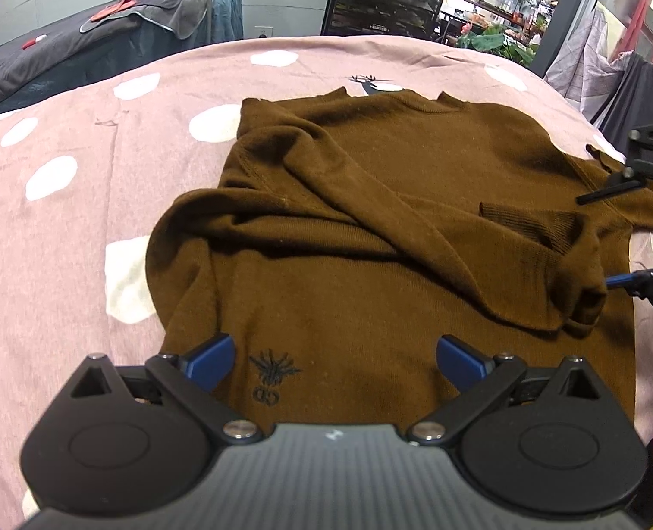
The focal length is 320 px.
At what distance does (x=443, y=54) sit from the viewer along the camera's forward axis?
1.281 ft

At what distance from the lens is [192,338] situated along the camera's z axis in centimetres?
15.4

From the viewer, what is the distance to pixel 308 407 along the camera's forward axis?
15.0 cm

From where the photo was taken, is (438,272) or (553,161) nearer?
(438,272)

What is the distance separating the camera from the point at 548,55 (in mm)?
1235

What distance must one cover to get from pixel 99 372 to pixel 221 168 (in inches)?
8.63

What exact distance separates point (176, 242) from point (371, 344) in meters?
0.13

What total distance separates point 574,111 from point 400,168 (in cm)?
40.7

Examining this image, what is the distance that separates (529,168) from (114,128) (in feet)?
1.47

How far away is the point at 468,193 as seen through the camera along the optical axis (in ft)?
0.79

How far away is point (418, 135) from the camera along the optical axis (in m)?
0.28

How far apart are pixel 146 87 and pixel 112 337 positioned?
34.4 cm

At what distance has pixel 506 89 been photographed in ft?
1.12

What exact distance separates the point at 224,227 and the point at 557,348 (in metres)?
0.23

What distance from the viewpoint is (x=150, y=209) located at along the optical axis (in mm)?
224

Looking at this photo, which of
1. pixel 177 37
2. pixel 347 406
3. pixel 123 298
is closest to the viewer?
pixel 347 406

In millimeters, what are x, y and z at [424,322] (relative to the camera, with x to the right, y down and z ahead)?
(57, 34, 181)

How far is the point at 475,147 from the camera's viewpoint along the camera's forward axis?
0.942 feet

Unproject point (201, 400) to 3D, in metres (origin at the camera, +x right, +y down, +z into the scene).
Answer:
(-0.032, 0.035, 0.072)

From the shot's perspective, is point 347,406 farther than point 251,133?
No

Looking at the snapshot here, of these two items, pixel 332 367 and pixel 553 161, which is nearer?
pixel 332 367

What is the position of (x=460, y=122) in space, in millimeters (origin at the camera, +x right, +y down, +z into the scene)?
(151, -161, 314)

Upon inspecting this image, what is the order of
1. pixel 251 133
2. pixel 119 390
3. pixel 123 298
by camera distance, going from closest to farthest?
1. pixel 119 390
2. pixel 123 298
3. pixel 251 133
